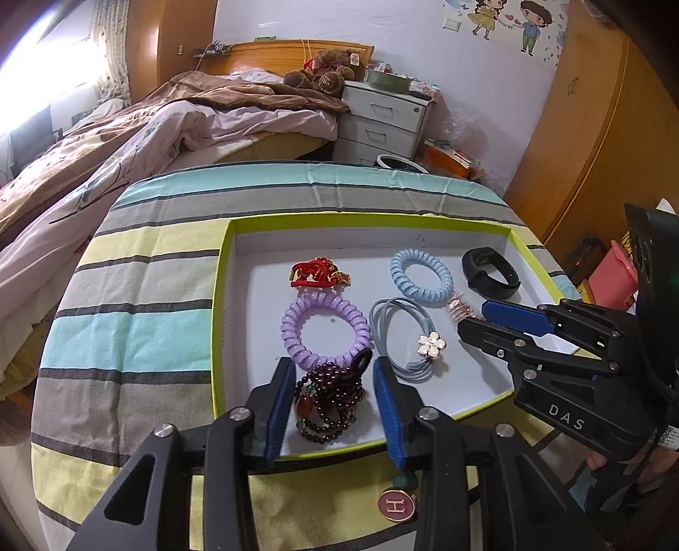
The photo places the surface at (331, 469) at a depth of 109 mm.
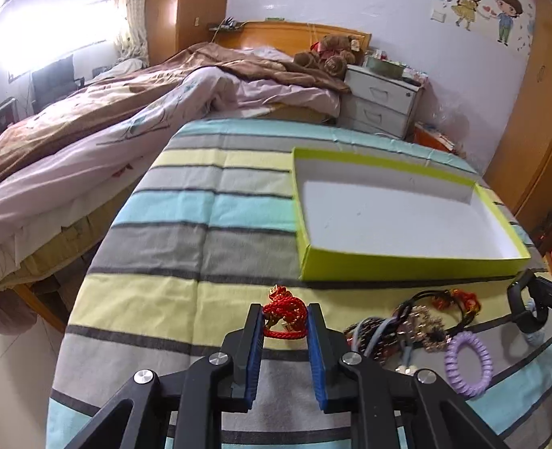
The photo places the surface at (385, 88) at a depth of 1040 mm.
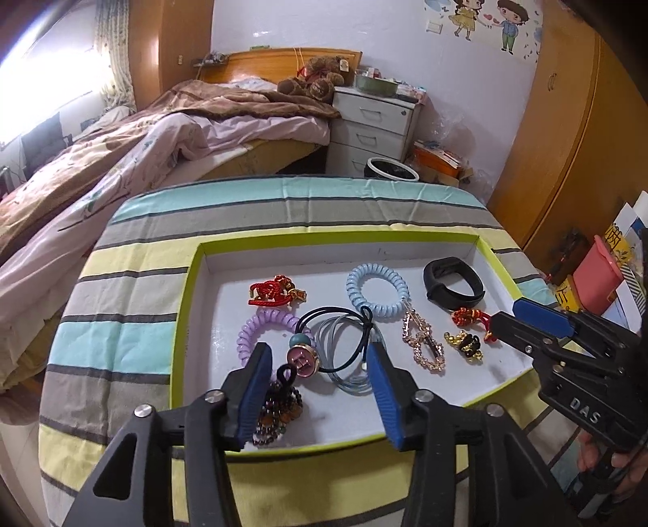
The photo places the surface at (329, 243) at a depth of 208 mm.
